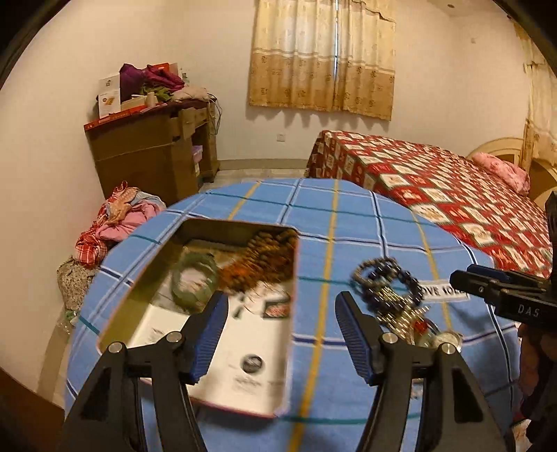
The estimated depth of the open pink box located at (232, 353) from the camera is 16.5 centimetres.
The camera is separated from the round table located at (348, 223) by 32.8 centimetres.
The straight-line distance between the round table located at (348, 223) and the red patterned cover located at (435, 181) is 50.2 centimetres.
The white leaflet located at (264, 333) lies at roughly 18.4 centimetres from the camera.
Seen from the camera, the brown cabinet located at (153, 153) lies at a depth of 91.9 centimetres.
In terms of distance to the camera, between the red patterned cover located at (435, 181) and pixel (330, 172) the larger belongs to pixel (330, 172).
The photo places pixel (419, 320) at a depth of 17.6 centimetres.
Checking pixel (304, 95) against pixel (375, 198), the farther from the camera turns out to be pixel (304, 95).
